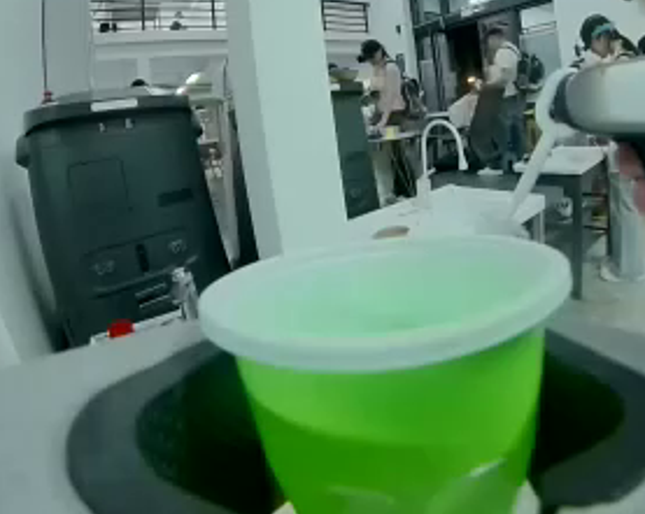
| the cup located at (394,417) camera distance | 0.07m |
